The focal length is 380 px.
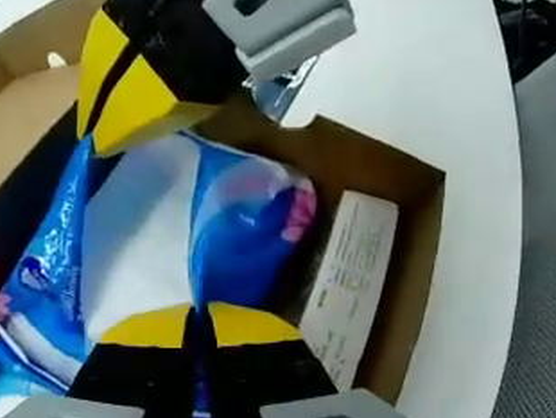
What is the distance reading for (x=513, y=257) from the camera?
0.24 metres

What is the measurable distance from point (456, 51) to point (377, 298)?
31.3 cm

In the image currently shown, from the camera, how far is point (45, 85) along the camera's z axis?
0.561ft

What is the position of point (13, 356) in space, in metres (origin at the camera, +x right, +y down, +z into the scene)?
(-0.100, 0.066, 0.118)

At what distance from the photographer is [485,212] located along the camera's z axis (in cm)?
25.1

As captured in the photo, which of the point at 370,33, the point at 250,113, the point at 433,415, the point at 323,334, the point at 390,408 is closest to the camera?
the point at 390,408

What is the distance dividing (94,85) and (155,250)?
0.06 m

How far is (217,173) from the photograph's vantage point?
13.3cm

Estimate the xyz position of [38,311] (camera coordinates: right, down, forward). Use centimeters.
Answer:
(-8.2, 4.1, 11.3)

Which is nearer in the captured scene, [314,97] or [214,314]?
[214,314]

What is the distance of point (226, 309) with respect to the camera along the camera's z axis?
0.355 ft

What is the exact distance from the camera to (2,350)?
0.398 ft

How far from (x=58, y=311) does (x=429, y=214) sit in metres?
0.14

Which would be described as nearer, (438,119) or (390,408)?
(390,408)

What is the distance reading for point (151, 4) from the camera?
93 mm

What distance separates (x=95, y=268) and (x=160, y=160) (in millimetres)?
50

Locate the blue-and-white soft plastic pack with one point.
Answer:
(153, 230)

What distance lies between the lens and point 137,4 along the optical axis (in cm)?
9.4
